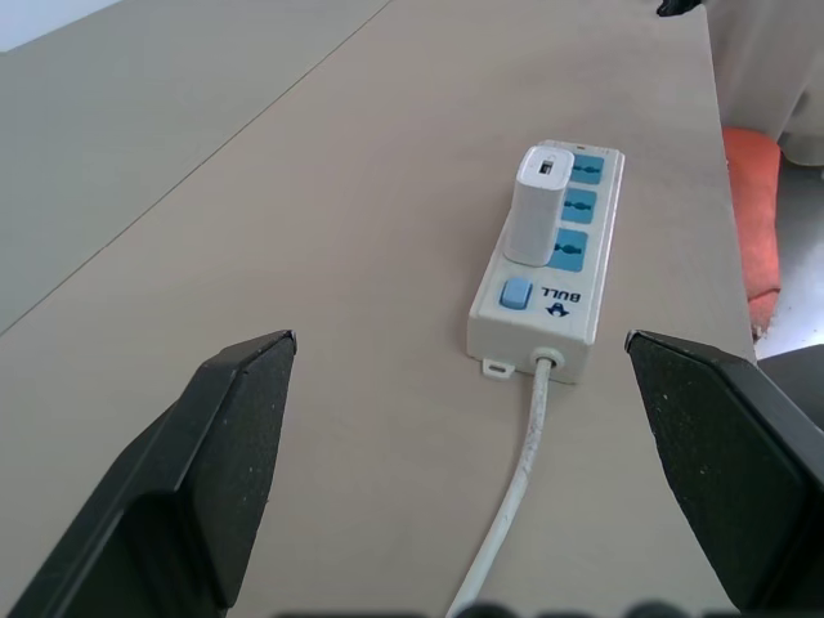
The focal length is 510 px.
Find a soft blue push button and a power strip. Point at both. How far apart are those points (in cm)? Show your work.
Soft blue push button: pixel (516, 292), depth ≈ 22.6 cm
Power strip: pixel (533, 312), depth ≈ 22.3 cm
Offset across the image ≈ 1.1 cm
Depth offset = 22.6 − 22.3 = 0.3 cm
Distance = √(offset across the image² + depth offset²) = √(1.1² + 0.3²) = 1.1 cm
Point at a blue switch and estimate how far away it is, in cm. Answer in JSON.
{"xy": [580, 200], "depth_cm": 27.1}
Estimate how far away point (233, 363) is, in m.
0.076
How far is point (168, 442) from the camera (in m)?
0.062
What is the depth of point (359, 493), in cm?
20.3
